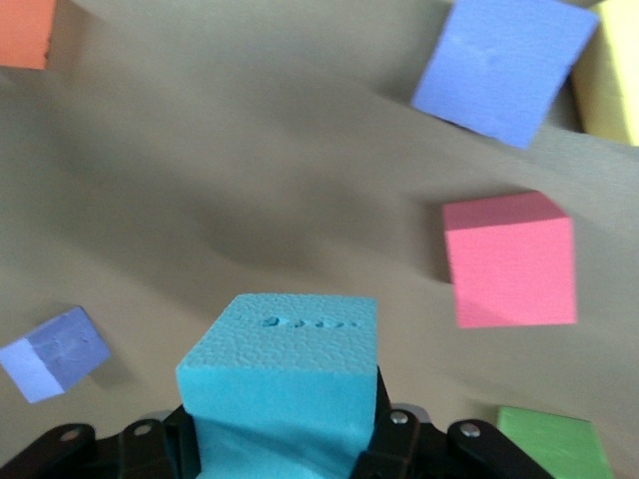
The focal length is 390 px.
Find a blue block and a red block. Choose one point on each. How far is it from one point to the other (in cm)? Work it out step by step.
Blue block: pixel (281, 374), depth ≈ 10.9 cm
Red block: pixel (509, 259), depth ≈ 20.6 cm
Gap in the image plane ≈ 11.5 cm
Depth gap = 20.6 − 10.9 = 9.7 cm
Distance = √(gap in the image plane² + depth gap²) = √(11.5² + 9.7²) = 15.0 cm
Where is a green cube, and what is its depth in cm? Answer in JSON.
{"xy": [554, 443], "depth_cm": 26.1}
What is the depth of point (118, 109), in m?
0.306
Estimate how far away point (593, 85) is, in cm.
18.9
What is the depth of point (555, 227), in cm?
19.5
